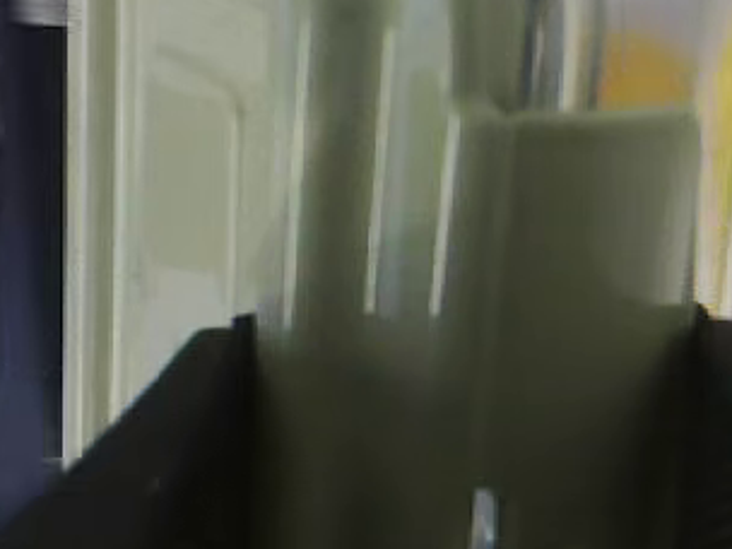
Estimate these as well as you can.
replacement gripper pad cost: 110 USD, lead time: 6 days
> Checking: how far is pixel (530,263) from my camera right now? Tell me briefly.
9.8 cm, roughly.
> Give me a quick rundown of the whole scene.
A blurred grey-green shape with vertical light streaks fills the middle, with dark shapes at the lower left and right edges. A pale panel and a dark navy area are on the left, and there are orange and yellow patches at the upper right. Most of it is too smeared to identify.
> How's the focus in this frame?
Very blurry, looks like motion blur.
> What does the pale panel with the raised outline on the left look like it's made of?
It looks like painted wood or molded plastic, but the blur makes it hard to be sure.
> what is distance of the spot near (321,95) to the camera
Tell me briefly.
Its depth is about 10.4 cm.
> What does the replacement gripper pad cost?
The replacement gripper pad costs 110 USD.
